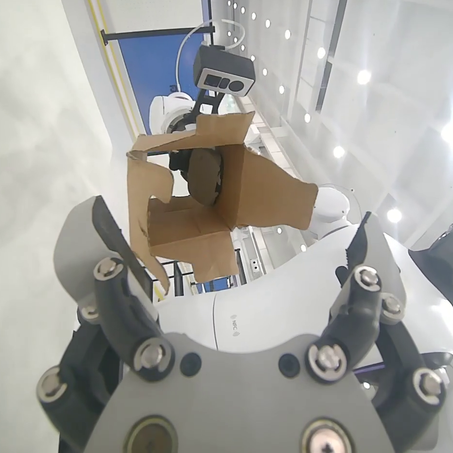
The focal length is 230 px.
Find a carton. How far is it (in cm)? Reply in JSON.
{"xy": [171, 227], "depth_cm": 19.9}
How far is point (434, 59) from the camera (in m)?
3.289
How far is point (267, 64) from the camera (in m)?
6.722
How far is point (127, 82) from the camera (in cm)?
279.0
